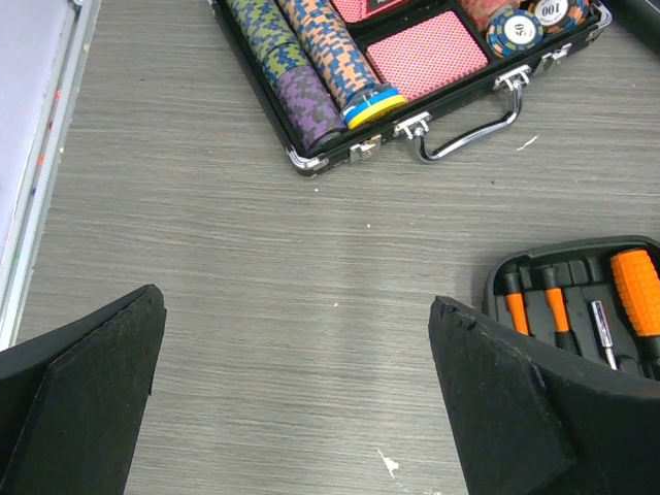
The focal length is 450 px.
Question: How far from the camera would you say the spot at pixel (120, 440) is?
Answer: ~4.3 inches.

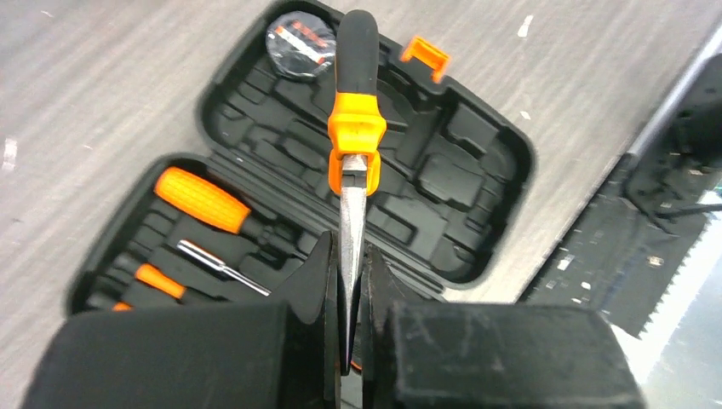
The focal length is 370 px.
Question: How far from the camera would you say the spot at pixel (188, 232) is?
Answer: ~10.4 inches.

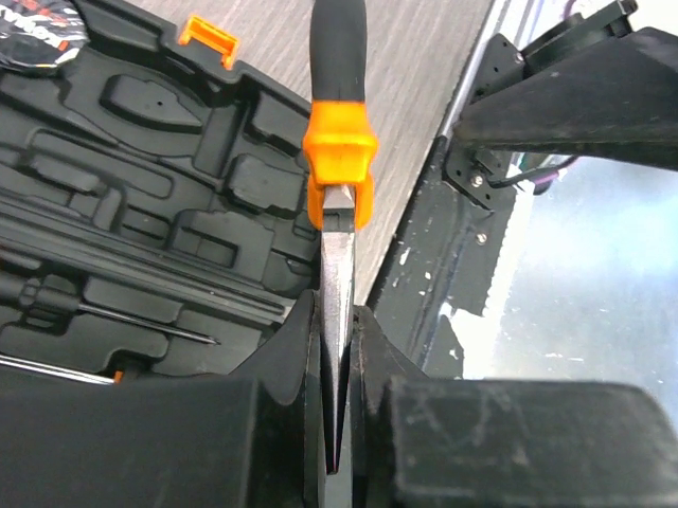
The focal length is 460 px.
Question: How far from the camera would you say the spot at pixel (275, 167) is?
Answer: ~12.4 inches.

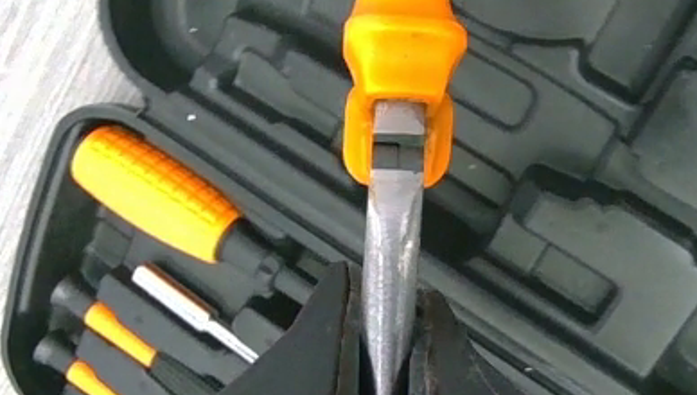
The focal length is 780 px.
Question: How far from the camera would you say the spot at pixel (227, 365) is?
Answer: ~11.1 inches.

